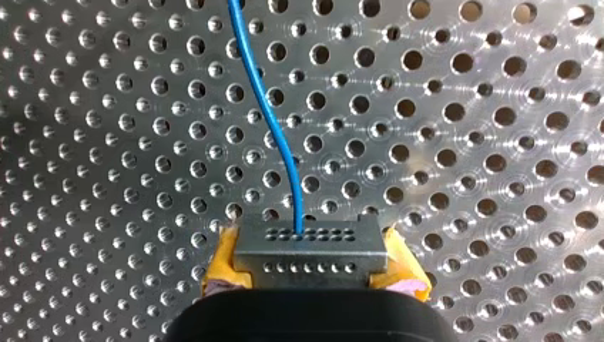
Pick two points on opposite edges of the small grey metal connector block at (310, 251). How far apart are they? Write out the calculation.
Actual size ≈ 4.1 cm
Endpoints: (235, 251), (386, 251)
Apparent size = 386 - 235 = 151 px
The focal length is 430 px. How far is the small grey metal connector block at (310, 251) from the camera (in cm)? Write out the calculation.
Depth = focal length × actual size / apparent size = 430 × 4.1 / 151 = 11.7 cm
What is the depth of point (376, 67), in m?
0.187
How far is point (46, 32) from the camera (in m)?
0.222
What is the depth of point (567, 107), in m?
0.174
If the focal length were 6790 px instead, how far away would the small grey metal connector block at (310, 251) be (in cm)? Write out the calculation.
Depth = focal length × actual size / apparent size = 6790 × 4.1 / 151 = 184.4 cm
